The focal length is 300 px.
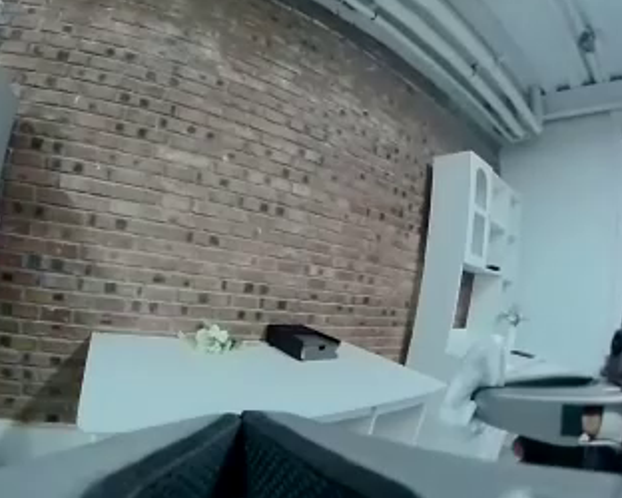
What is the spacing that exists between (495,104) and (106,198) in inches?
104.27

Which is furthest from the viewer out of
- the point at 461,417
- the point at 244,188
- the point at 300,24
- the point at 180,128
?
the point at 300,24

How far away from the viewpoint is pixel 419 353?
5.970ft

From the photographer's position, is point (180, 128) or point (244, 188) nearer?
point (180, 128)

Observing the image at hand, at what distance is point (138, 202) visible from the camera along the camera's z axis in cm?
96.8

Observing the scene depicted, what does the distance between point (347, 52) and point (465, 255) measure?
1.31 metres

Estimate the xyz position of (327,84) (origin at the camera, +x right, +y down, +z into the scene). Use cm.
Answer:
(11.1, -84.7, 149.3)

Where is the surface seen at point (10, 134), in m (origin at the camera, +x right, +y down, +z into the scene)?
(-0.980, -0.421, 0.679)

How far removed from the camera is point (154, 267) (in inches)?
39.74

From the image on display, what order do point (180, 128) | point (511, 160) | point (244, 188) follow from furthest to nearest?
point (511, 160) → point (244, 188) → point (180, 128)

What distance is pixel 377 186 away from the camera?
171.7cm

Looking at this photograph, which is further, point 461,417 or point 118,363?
point 118,363

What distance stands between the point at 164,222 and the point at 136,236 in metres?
0.12

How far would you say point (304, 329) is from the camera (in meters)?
1.33

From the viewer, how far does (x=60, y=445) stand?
2.452ft

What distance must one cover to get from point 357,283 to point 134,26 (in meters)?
1.59

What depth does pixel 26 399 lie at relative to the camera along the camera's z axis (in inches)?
27.81

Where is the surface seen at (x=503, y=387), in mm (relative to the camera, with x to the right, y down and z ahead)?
(138, 92, 190)

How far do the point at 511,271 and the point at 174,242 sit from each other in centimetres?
246.4

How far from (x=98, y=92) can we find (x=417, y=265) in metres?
1.95

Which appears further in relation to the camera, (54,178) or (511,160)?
(511,160)

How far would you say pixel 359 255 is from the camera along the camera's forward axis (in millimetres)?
1646

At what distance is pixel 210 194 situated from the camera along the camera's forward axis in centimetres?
113.5
